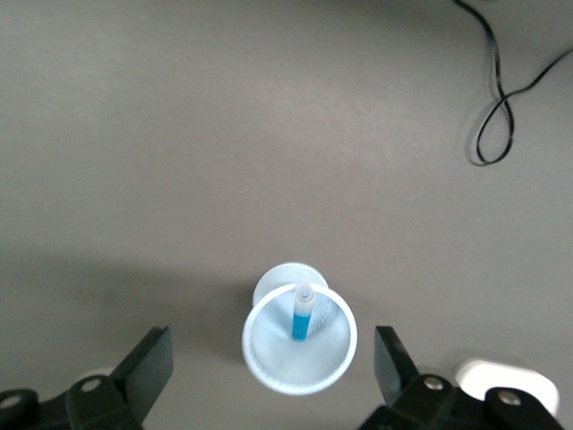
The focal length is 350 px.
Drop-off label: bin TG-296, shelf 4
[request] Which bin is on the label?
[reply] The label says bin TG-296.
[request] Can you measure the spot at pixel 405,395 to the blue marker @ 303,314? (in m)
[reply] Around 0.171 metres.
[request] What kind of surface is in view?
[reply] A plain grey surface
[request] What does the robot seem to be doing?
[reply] It seems to be placing a small item into a cup or taking it out.
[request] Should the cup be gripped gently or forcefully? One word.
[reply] Gently
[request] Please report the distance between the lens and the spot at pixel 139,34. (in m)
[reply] Around 0.331 metres.
